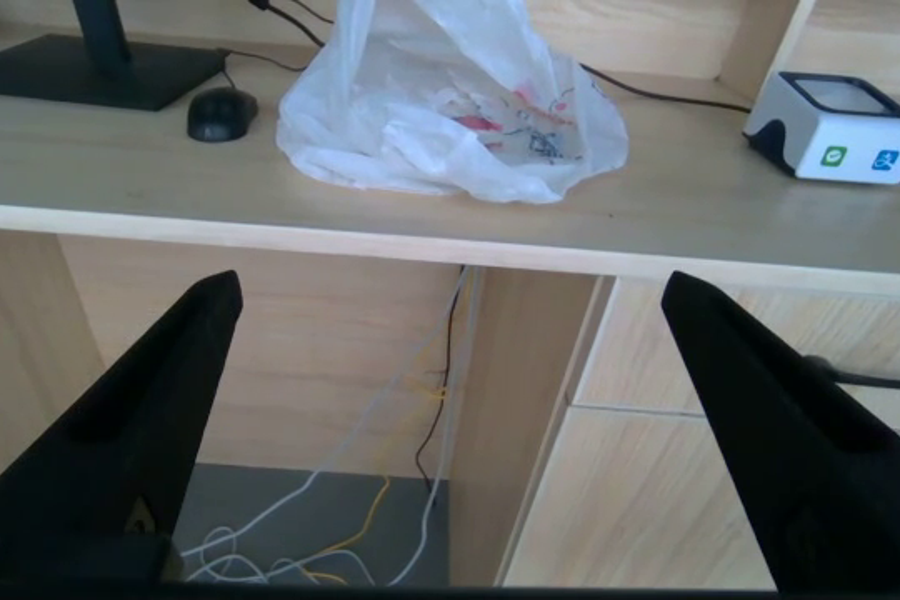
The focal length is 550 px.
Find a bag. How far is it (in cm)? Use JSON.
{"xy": [450, 100], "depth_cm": 58.1}
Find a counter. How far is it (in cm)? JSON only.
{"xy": [434, 230], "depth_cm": 37.2}
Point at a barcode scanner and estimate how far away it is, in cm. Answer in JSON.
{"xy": [842, 135], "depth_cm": 47.4}
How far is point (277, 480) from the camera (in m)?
1.284
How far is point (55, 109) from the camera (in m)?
0.508
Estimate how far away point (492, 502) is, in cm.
72.7
